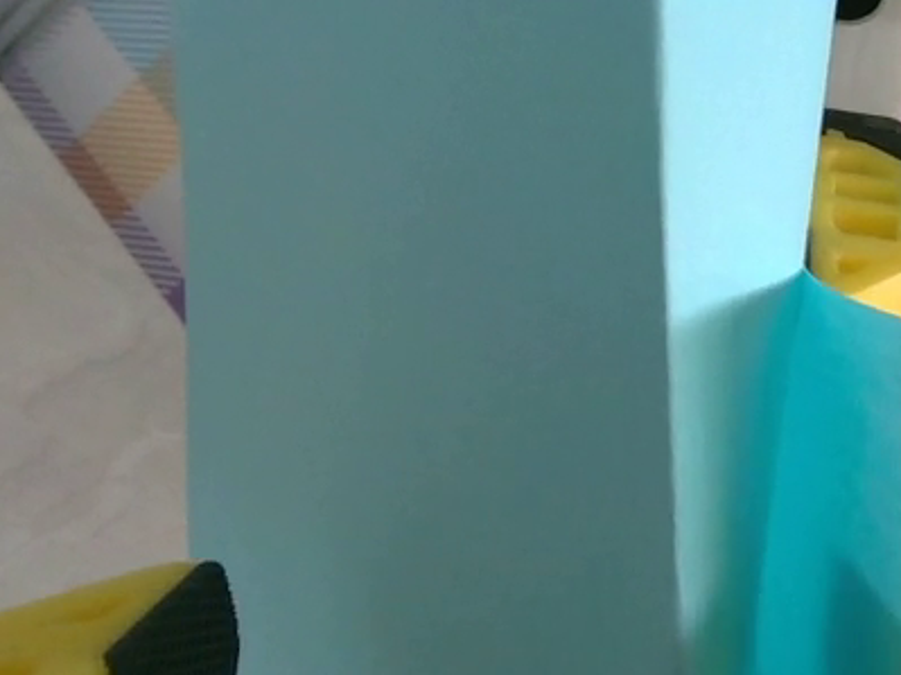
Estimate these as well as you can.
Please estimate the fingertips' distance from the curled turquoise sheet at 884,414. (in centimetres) 4.0 cm.
